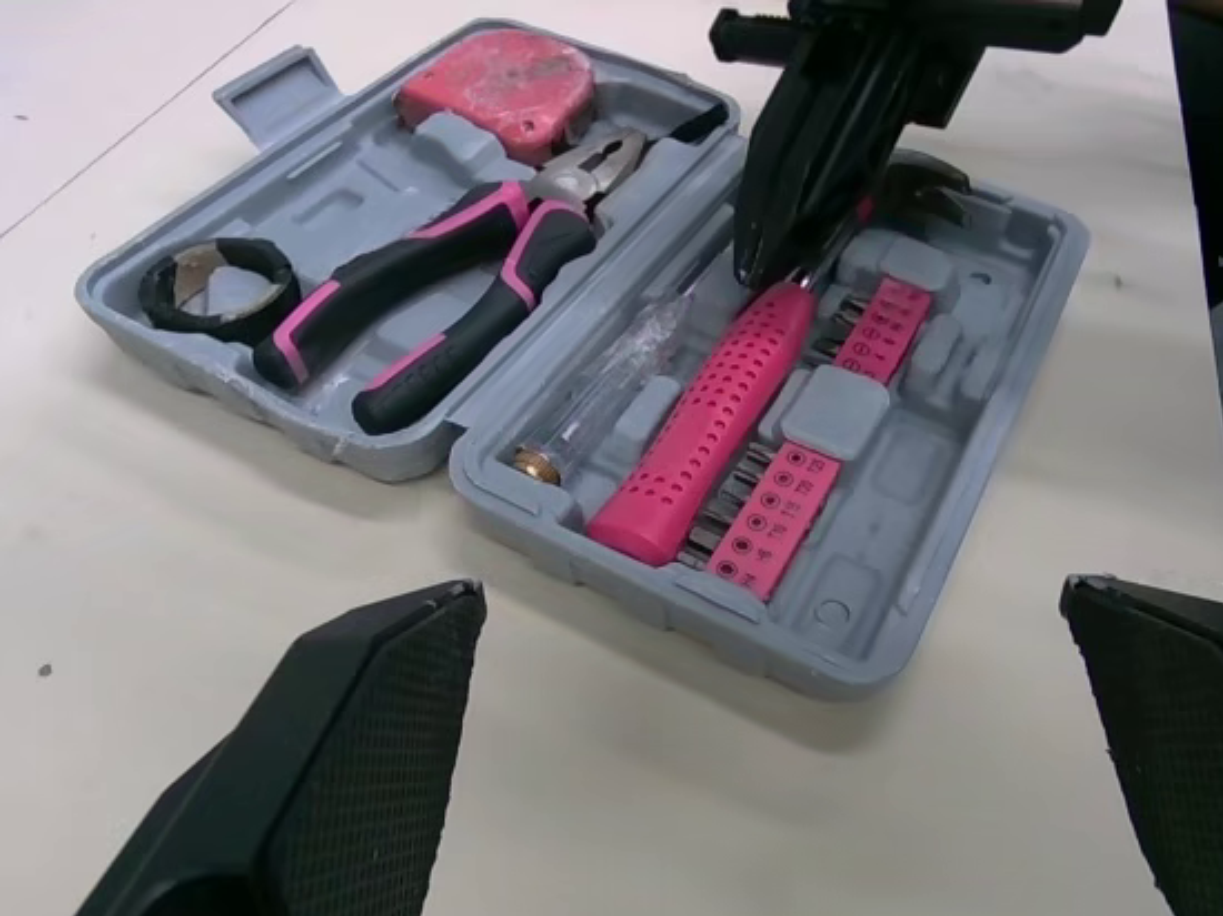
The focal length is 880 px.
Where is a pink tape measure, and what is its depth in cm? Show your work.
Pixel: (499, 78)
Opposite edges: (428, 64), (583, 114)
Apparent size = √((583 − 428)² + (114 − 64)²) = 163 px
True size ≈ 5.8 cm
Depth = focal length × true size ÷ apparent size = 880 × 5.8 ÷ 163 = 31.3 cm
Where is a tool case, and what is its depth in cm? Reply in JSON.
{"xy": [955, 443], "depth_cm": 23.7}
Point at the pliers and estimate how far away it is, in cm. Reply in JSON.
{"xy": [481, 234], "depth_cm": 26.5}
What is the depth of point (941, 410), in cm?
24.4
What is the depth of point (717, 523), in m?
0.215
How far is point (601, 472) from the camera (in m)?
0.222
